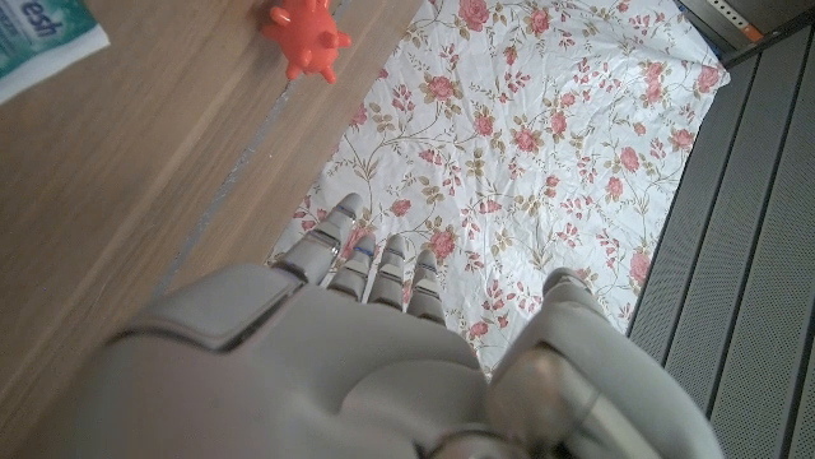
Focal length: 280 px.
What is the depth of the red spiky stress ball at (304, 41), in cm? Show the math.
Physical span ≈ 5.9 cm
Edge pixels: (276, 41), (349, 41)
Apparent span = 349 − 276 = 73 px
Distance = focal length × physical span / apparent span = 280 × 5.9 / 73 = 22.6 cm
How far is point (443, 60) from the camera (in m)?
0.662
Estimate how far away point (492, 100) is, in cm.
68.3
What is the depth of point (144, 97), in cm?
17.3
